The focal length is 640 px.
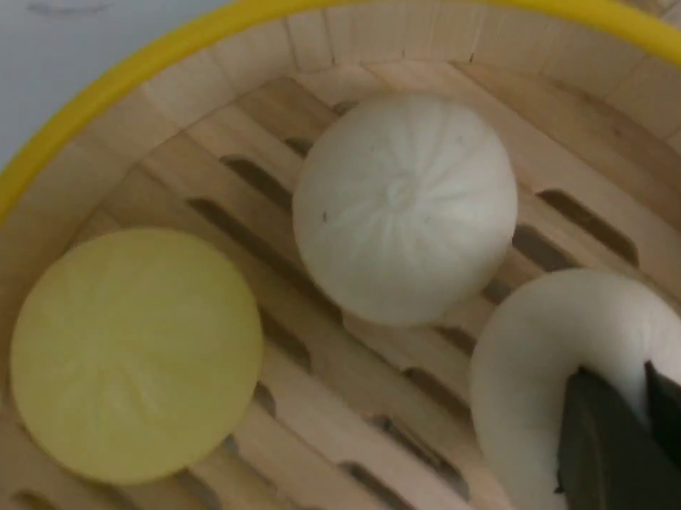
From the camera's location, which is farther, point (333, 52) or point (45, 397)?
point (333, 52)

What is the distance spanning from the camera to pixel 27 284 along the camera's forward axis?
162 millimetres

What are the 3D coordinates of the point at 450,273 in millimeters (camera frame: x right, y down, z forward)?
(24, 4, 138)

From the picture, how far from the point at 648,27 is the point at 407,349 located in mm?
92

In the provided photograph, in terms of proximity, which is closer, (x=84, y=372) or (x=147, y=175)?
(x=84, y=372)

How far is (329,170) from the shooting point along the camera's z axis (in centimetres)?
14.1

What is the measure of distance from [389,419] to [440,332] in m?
0.03

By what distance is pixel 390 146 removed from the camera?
0.14 meters

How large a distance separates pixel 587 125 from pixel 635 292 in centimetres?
6.4

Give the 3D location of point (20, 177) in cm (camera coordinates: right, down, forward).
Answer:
(-6.8, -1.7, 14.1)

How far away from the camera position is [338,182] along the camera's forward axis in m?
0.14

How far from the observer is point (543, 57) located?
0.16 metres

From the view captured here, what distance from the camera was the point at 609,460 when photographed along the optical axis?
0.08 meters

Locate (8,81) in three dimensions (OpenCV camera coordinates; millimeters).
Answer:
(-107, -56, 214)

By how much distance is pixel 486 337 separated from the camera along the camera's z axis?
0.427 ft

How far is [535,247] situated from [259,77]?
0.274ft

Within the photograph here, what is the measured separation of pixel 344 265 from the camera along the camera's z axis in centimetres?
13.9

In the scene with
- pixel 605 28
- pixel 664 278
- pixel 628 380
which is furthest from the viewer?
pixel 664 278

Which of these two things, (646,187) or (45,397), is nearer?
(45,397)

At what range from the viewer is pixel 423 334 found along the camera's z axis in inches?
6.55

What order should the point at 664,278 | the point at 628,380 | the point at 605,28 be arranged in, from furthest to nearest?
the point at 664,278, the point at 605,28, the point at 628,380

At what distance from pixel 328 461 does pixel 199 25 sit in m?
0.11
